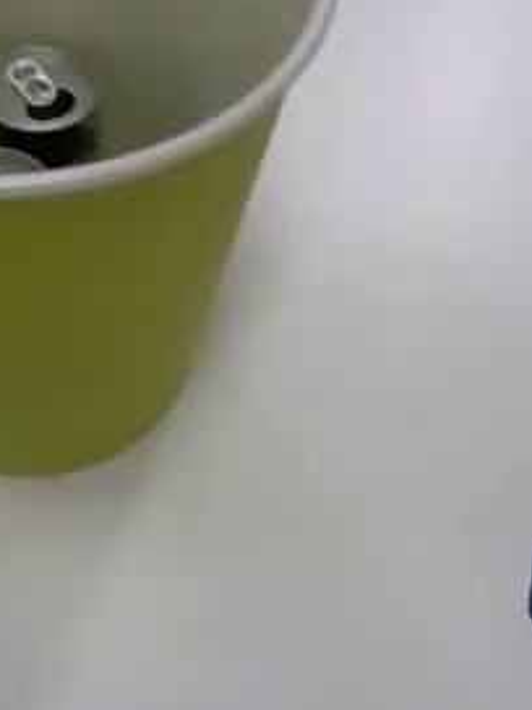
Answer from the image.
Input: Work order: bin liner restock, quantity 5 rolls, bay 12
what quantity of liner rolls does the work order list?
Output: The work order lists 5 rolls.
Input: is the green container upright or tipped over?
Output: Upright
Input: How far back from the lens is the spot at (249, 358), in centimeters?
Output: 50.0 cm
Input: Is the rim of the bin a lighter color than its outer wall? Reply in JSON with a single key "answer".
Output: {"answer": "yes"}
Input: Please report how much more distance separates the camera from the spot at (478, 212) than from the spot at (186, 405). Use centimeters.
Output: 8.5 cm
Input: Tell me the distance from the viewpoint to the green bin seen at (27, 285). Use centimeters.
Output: 29.7 cm
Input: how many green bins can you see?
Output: There is one green bin.
